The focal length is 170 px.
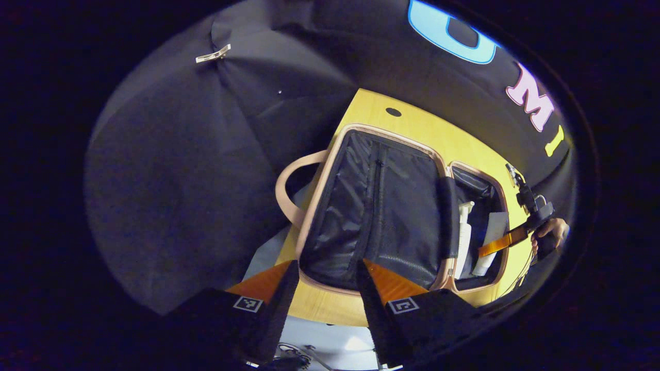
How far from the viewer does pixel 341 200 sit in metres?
0.244

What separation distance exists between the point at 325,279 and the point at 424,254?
0.502 feet

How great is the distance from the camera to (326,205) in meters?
0.236

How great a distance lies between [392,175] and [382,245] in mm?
137

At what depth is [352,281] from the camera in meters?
0.180

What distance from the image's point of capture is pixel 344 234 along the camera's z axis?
21.7cm

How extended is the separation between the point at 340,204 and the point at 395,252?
0.114m

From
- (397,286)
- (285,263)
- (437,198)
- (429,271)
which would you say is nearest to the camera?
(397,286)

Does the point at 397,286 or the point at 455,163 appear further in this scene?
the point at 455,163

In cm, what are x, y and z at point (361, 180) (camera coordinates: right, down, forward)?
(4.6, -1.5, 27.1)

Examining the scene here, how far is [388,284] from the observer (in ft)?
0.308

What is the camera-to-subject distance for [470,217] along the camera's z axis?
0.276 m

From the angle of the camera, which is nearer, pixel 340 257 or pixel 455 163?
pixel 340 257

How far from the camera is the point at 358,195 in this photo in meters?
0.255

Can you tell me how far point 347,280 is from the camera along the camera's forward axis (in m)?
0.180

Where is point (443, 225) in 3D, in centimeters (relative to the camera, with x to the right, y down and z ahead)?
(18.8, 7.1, 23.6)

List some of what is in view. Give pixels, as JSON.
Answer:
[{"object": "wooden table", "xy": [371, 108]}]

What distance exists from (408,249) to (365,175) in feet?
0.505
